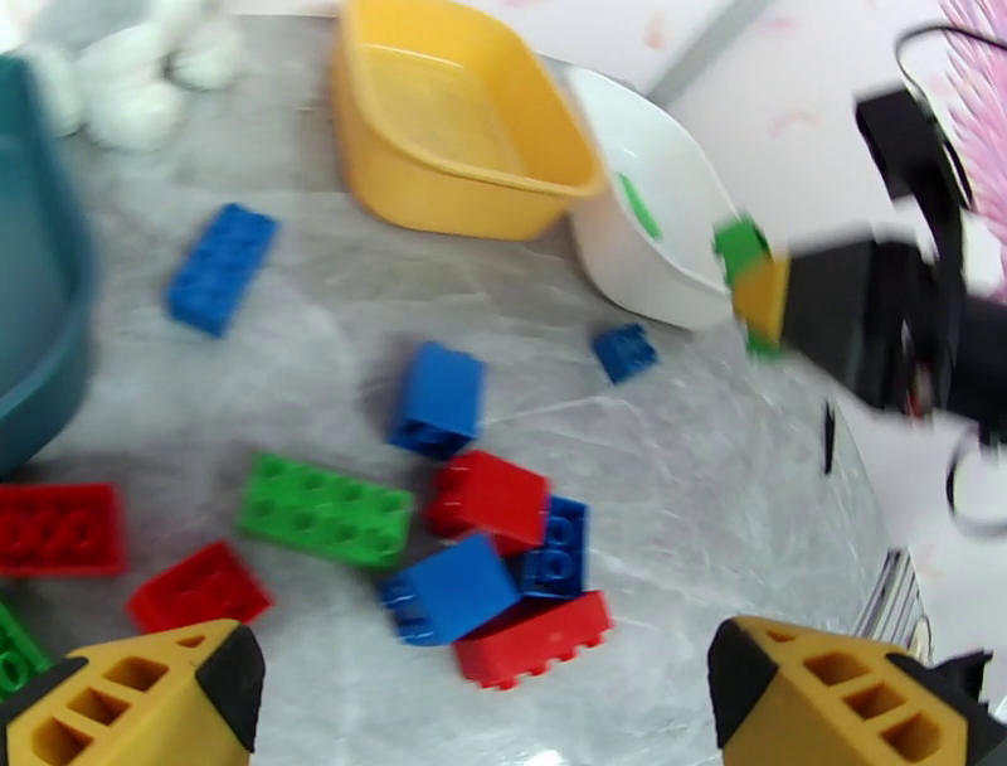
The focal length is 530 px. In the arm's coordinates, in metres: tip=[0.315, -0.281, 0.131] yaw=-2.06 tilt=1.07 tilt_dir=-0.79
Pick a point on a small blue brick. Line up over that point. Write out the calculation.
Small blue brick: at (434, 423)
Where the gripper would land: (346, 654)
Offset right in the image ≈ 0.023 m
Offset up in the image ≈ 0.094 m
Image right, in the arm's axes = (cos(yaw), sin(yaw)) = (cos(-2.06), sin(-2.06)) = (-0.470, -0.883)
Image up, in the arm's axes = (-sin(yaw), cos(yaw)) = (0.883, -0.470)
Move = offset right · image right + offset up · image up = 0.023 · (-0.470, -0.883) + 0.094 · (0.883, -0.470) = (0.072, -0.064) m
Goal = tip + move = (0.315, -0.281) + (0.072, -0.064) = (0.387, -0.345) m
Length of the move = √(0.072² + (-0.064)²) = 0.096 m
Lined up to begin with (within 0.02 m)? 0.096 ≥ 0.02, so no
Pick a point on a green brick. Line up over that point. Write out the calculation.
Green brick: at (309, 509)
Where the gripper would land: (346, 654)
Offset right in the image ≈ -0.022 m
Offset up in the image ≈ 0.053 m
Image right, in the arm's axes = (cos(yaw), sin(yaw)) = (cos(-2.06), sin(-2.06)) = (-0.470, -0.883)
Image up, in the arm's axes = (-sin(yaw), cos(yaw)) = (0.883, -0.470)
Move = offset right · image right + offset up · image up = -0.022 · (-0.470, -0.883) + 0.053 · (0.883, -0.470) = (0.057, -0.005) m
Goal = tip + move = (0.315, -0.281) + (0.057, -0.005) = (0.372, -0.286) m
Length of the move = √(0.057² + (-0.005)²) = 0.057 m
Lined up to begin with (within 0.02 m)? 0.057 ≥ 0.02, so no
